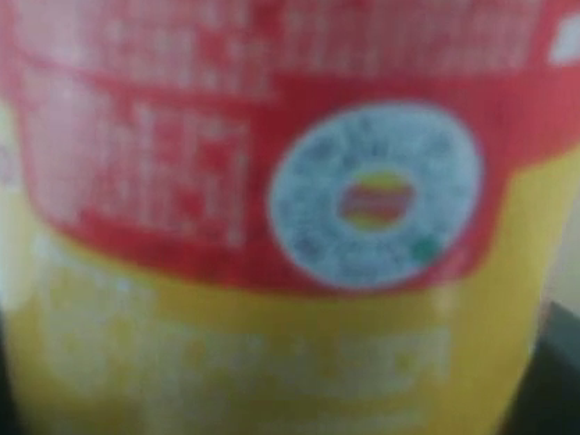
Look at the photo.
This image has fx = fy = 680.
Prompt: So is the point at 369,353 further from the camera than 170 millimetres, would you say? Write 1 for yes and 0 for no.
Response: 0

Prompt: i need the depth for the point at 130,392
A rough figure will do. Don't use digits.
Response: seventy-one millimetres

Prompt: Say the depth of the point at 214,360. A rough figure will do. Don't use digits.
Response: sixty-eight millimetres

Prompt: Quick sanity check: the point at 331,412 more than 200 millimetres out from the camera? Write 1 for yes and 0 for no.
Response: 0

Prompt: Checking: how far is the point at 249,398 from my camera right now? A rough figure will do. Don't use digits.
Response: sixty-nine millimetres

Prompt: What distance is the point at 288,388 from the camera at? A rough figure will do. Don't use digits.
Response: sixty-nine millimetres

